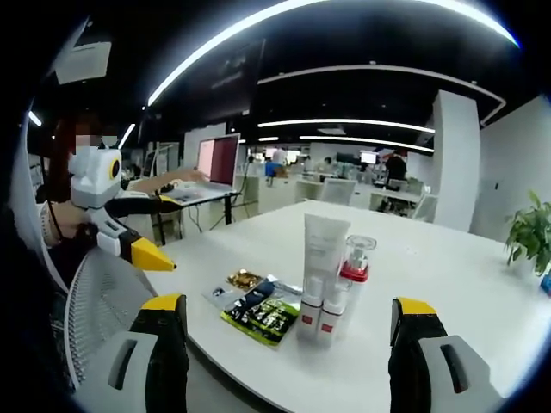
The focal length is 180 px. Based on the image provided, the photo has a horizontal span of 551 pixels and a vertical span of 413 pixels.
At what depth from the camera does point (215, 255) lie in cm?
48.4

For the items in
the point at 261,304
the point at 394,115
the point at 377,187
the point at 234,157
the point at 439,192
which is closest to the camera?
the point at 261,304

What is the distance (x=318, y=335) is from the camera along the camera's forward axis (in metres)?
0.215

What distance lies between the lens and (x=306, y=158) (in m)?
4.916

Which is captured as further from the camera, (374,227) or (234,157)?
(374,227)

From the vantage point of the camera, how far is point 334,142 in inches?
191.85

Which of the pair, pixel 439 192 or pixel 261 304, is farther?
pixel 439 192

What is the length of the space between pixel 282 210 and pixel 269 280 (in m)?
0.653

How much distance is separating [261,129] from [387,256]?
5.324m

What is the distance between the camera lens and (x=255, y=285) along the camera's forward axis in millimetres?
370

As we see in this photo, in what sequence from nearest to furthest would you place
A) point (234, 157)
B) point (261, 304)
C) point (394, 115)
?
point (261, 304), point (234, 157), point (394, 115)

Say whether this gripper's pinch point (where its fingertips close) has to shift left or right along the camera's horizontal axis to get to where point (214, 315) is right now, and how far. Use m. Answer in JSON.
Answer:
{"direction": "left", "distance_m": 0.139}

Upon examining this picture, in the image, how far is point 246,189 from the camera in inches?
150.07

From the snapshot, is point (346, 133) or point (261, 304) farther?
point (346, 133)

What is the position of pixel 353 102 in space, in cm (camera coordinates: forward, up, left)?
(347.5, 264.4, -157.0)

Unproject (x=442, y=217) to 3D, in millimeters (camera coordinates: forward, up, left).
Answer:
(2016, -30, -2384)

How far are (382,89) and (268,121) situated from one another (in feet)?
10.783

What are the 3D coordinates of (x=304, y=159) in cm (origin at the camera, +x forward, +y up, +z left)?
(493.9, 156.6, -50.3)

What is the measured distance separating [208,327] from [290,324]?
0.138m

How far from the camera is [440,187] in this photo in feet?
6.482

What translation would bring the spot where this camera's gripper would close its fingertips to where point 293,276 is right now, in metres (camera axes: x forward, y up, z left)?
(0.286, -0.090, -0.005)

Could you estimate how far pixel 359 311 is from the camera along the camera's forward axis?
293 mm

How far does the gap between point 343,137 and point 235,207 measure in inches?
141.08

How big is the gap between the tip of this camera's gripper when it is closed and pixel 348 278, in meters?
0.108

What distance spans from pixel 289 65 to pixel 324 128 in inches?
106.94

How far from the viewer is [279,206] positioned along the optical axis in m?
3.037

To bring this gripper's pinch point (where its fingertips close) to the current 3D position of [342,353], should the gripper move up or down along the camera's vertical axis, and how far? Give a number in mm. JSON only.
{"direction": "down", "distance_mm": 152}
